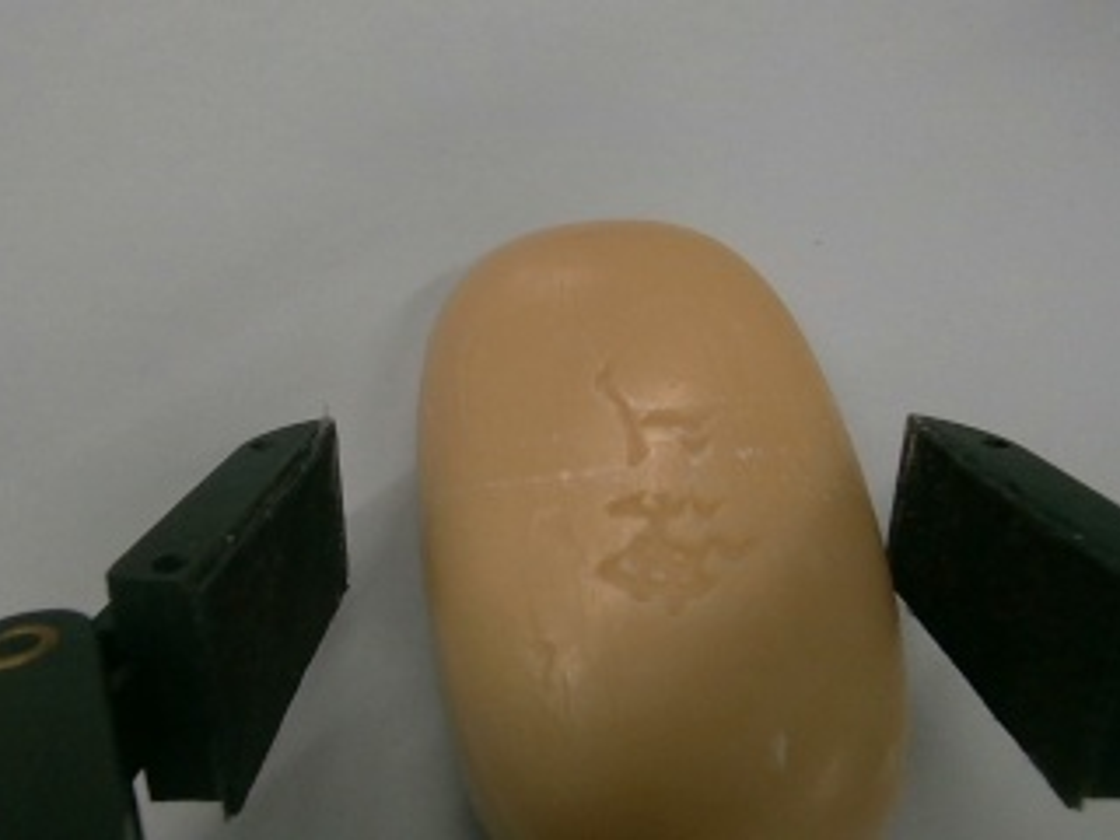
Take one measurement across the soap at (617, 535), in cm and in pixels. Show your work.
True size ≈ 5.5 cm
Opposite edges: (426, 546), (874, 522)
Size in pixels = √((874 - 426)² + (546 - 522)²) = 449 px
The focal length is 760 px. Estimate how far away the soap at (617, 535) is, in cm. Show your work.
Depth = focal length · true size / size in pixels = 760 · 5.5 / 449 = 9.3 cm
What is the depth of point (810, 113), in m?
0.15
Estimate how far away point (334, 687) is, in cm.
10.4
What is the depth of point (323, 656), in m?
0.11
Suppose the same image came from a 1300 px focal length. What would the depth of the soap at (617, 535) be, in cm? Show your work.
Depth = focal length · true size / size in pixels = 1300 · 5.5 / 449 = 15.9 cm
